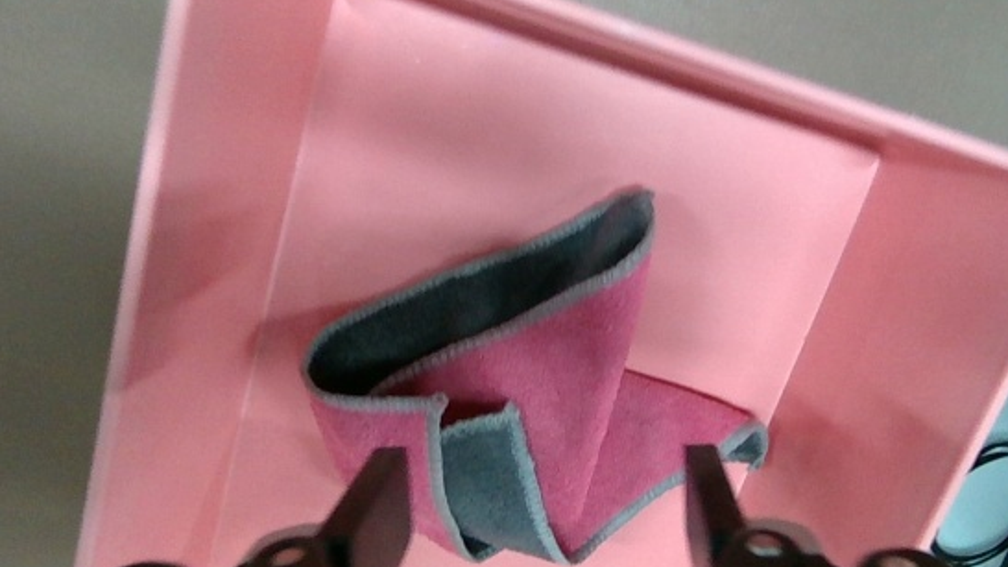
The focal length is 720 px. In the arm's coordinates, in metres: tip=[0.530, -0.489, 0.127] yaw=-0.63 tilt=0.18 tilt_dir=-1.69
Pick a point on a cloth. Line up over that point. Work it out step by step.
Cloth: at (554, 361)
Going straight down, the gripper lands at: (535, 277)
Error right in the picture: about 0.005 m
Error up in the picture: about -0.026 m
Picture right, in the arm's axes = (cos(yaw), sin(yaw)) = (cos(-0.63), sin(-0.63)) = (0.808, -0.589)
Picture up, in the arm's axes = (-sin(yaw), cos(yaw)) = (0.589, 0.808)
Move = error right * picture right + error up * picture up = 0.005 * (0.808, -0.589) + (-0.026) * (0.589, 0.808) = (-0.011, -0.024) m
New position = tip + move = (0.530, -0.489) + (-0.011, -0.024) = (0.519, -0.513) m
Length of the move = sqrt((-0.011)^2 + (-0.024)^2) = 0.026 m
Lined up to begin with (within 0.02 m)? 0.026 >= 0.02, so no
